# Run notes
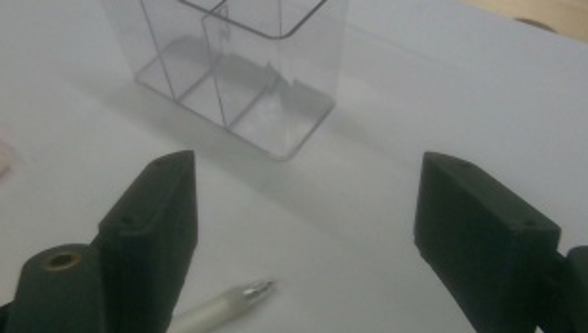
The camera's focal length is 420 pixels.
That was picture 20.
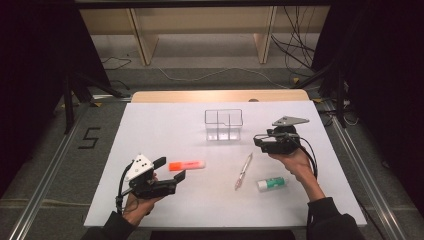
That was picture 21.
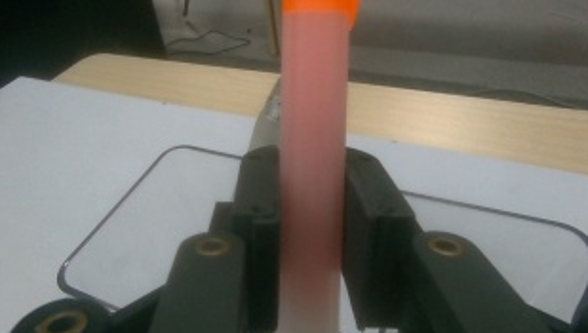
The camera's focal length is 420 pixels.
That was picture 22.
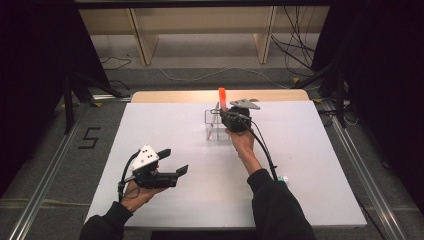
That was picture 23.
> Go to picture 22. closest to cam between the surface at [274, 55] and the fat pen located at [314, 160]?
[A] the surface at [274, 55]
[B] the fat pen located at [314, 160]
[B]
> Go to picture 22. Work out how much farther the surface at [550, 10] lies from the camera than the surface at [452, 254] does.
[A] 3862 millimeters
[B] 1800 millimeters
[B]
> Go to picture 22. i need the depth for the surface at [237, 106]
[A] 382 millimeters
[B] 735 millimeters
[A]
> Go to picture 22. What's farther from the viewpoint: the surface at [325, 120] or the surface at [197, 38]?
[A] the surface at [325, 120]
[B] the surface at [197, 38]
[B]
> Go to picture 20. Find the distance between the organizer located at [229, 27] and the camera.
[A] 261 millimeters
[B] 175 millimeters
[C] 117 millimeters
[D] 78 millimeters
[B]
